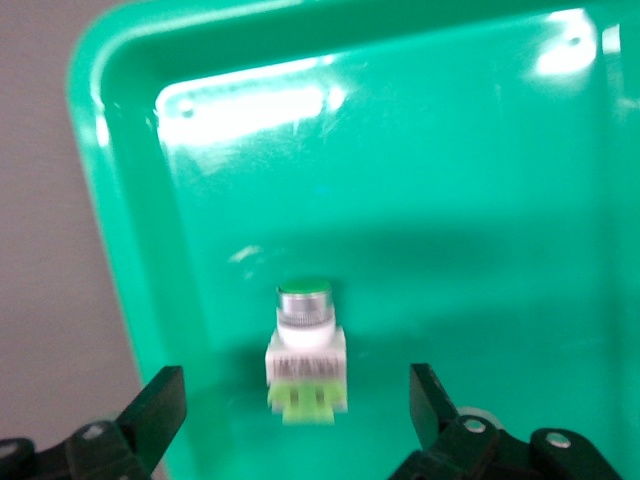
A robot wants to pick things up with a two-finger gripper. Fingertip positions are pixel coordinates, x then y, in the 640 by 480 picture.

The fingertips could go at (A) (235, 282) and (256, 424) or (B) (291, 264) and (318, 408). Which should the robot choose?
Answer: B

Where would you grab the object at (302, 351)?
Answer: [[250, 344], [363, 333]]

